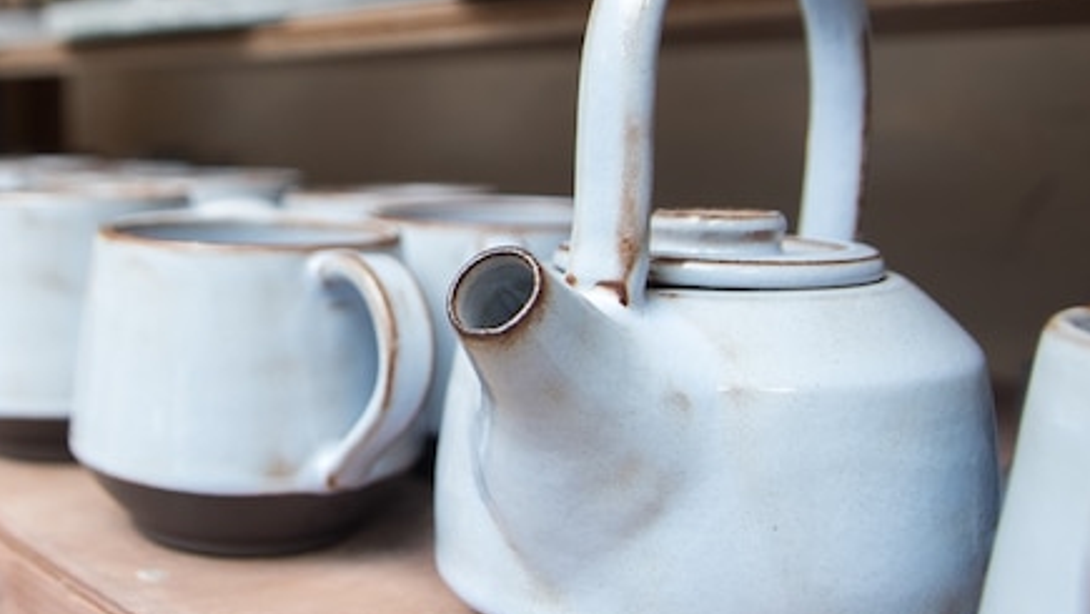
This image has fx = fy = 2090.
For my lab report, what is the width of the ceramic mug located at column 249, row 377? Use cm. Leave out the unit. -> 11.8
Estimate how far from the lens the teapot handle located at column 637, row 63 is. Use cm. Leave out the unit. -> 55.7
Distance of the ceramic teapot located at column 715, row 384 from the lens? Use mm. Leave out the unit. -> 543
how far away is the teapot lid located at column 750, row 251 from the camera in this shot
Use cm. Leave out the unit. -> 59.3
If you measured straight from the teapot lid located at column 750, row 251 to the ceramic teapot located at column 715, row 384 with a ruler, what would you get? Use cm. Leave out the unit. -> 6.4
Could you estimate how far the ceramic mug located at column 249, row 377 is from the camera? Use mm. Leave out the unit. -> 677
